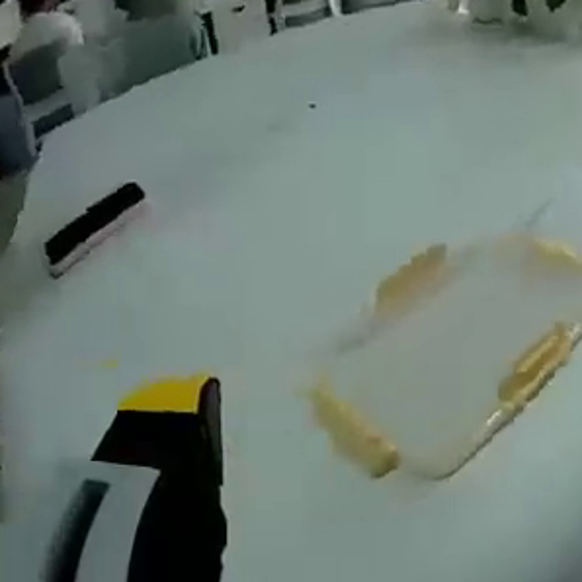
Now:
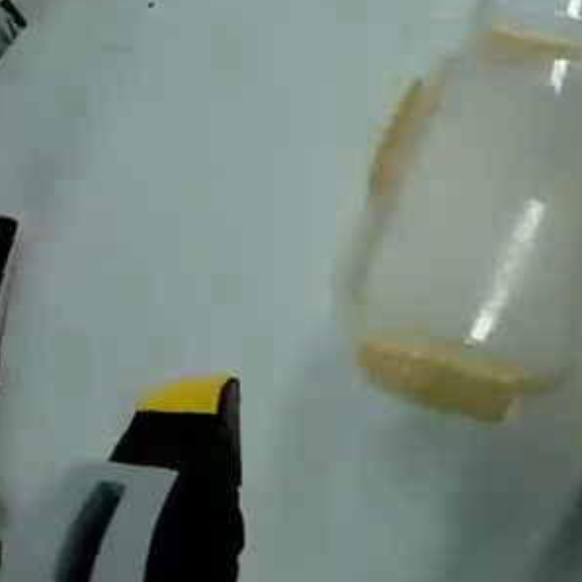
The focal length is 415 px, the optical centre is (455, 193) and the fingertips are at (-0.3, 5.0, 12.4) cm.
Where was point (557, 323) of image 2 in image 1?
[454, 436]
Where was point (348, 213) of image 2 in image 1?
[359, 308]
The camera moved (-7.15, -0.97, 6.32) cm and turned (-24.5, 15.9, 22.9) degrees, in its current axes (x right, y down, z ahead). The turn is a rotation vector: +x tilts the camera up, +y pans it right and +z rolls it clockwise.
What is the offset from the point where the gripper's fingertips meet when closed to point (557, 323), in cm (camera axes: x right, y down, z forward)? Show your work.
Match in image 1: (454, 436)
Lens distortion: large, but it has little effect on this depth
With the camera's turn undone = (454, 436) rotated by (24.5, -15.9, -22.9) degrees = (397, 246)
Parallax in x = 397 - 557 = -160 px
Pixels from centre = 397 - 455 = -58 px
Depth = (focal length * move right - pixels from centre * move ahead) / parallax = (415 * (-7.15) - (-58) * 6.32) / (-160) = (-2967.25 - (-366.56)) / (-160) = -2600.69 / (-160) = 16.3 cm
Right of the camera ≈ 4.2 cm
Down from the camera ≈ 5.4 cm
From the fingertips = (right, down, depth) - fingertips = (4.2, 5.4, 16.3) - (-0.3, 5.0, 12.4) = (4.5, 0.4, 3.9) cm
Between the fingers? no
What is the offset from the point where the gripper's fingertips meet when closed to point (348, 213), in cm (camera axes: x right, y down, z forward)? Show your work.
Match in image 1: (359, 308)
Lens distortion: small
With the camera's turn undone = (359, 308) rotated by (24.5, -15.9, -22.9) degrees = (257, 187)
Parallax in x = 257 - 348 = -91 px
Pixels from centre = 257 - 455 = -198 px
Depth = (focal length * move right - pixels from centre * move ahead) / parallax = (415 * (-7.15) - (-198) * 6.32) / (-91) = (-2967.25 - (-1251.36)) / (-91) = -1715.89 / (-91) = 18.9 cm
Right of the camera = (x - centre x) * depth / focal length = (348 - 455) * 18.9 / 415 = -4.9 cm
Down from the camera = (y - centre y) * depth / focal length = (213 - 193) * 18.9 / 415 = 0.9 cm
From the fingertips = (right, down, depth) - fingertips = (-4.9, 0.9, 18.9) - (-0.3, 5.0, 12.4) = (-4.6, -4.1, 6.5) cm
Between the fingers? no
